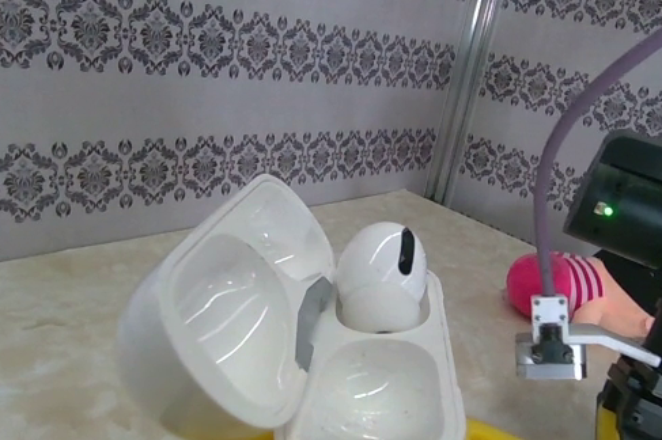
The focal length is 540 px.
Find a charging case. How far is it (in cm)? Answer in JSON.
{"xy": [238, 349], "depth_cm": 6.2}
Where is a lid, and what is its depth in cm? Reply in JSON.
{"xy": [214, 361], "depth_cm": 5.6}
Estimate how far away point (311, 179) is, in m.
0.727
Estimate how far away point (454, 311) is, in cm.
54.5
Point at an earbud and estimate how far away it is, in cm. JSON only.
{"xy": [384, 261], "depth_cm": 8.5}
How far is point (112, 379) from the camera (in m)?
0.365
